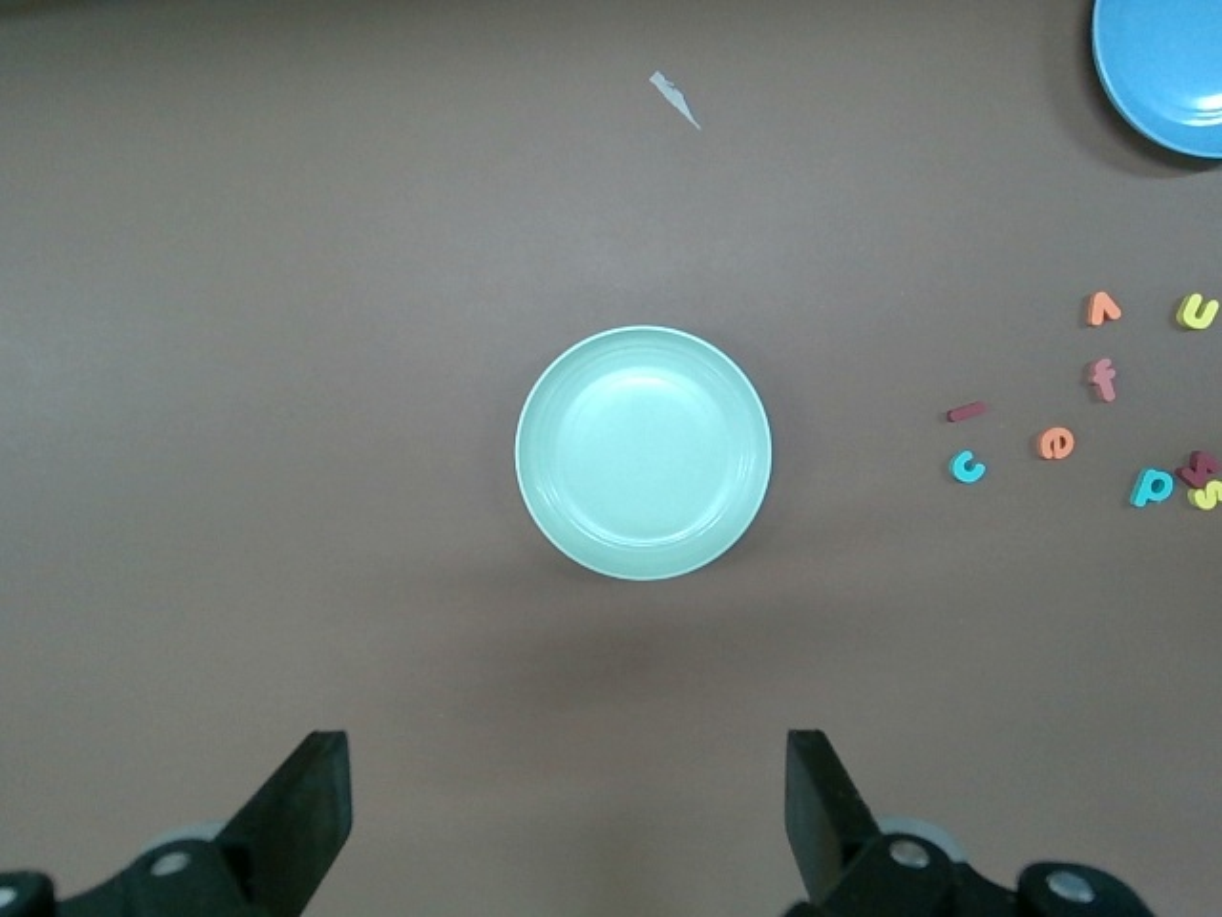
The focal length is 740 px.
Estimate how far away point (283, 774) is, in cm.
13.1
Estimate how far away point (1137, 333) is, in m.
0.573
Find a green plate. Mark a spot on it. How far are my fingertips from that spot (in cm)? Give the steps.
Where the fingertips would meet: at (570, 746), depth: about 16.4 cm
Green plate: at (642, 428), depth: about 58.7 cm
Ahead = object depth - fingertip depth = 58.7 - 16.4 = 42.3 cm
Right of the fingertips: about 3.1 cm
Down from the fingertips: about -9.2 cm
Total distance = sqrt(ahead^2 + right^2 + down^2) = sqrt(42.3^2 + 3.1^2 + (-9.2)^2) = 43.4 cm
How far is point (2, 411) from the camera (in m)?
0.610
